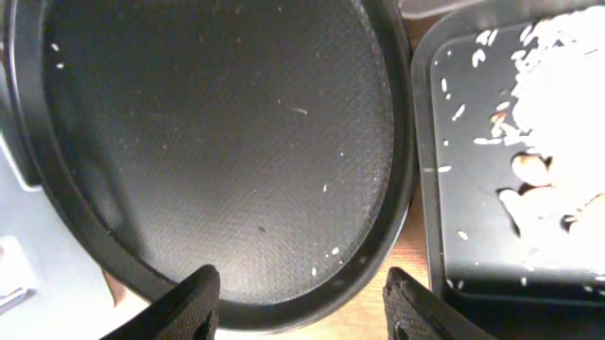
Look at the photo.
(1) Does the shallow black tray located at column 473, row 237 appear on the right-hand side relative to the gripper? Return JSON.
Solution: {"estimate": true}
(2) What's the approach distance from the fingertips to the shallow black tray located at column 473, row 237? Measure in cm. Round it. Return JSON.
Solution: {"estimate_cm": 9}
